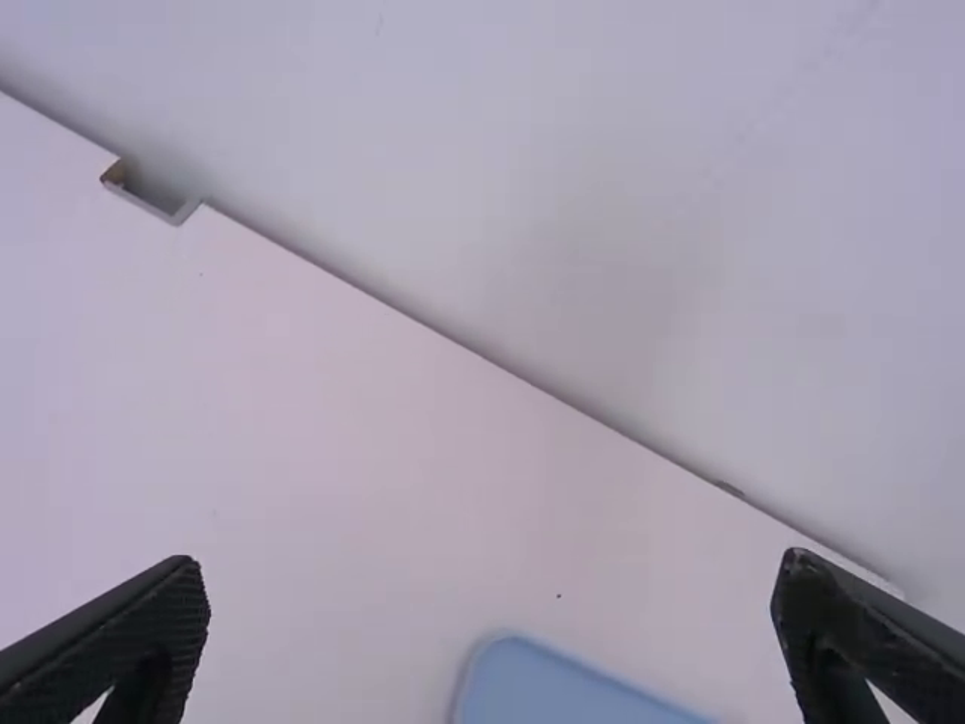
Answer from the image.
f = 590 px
The lateral move that lines the hand up with the blue tray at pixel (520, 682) is 2.3 cm to the right.
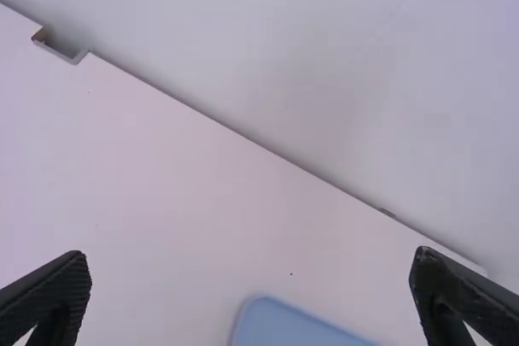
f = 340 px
The lateral move that lines the hand up with the blue tray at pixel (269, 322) is 2.5 cm to the right.
